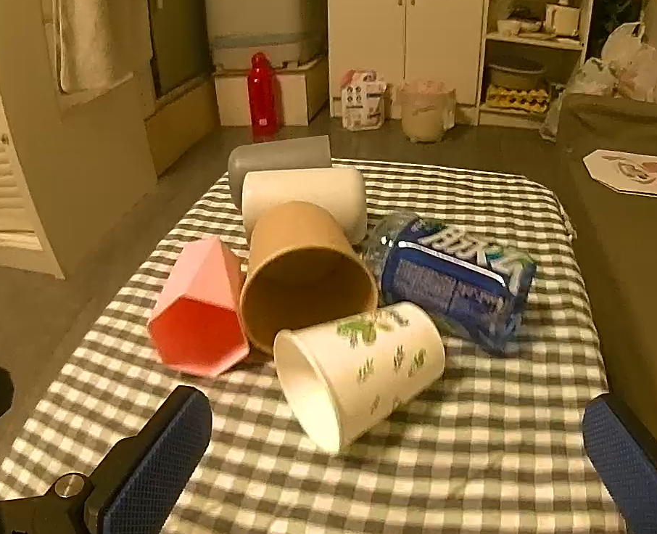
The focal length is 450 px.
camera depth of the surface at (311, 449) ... 0.24 metres
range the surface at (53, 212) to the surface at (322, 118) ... 1.32 metres
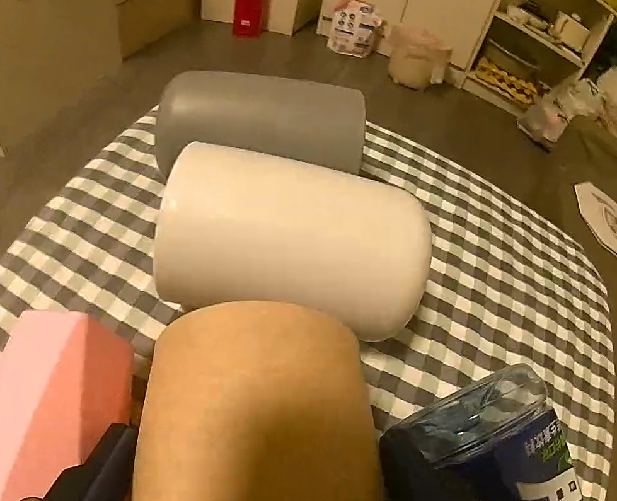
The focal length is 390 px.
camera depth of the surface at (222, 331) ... 0.10 metres
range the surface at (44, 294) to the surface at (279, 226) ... 0.13 metres
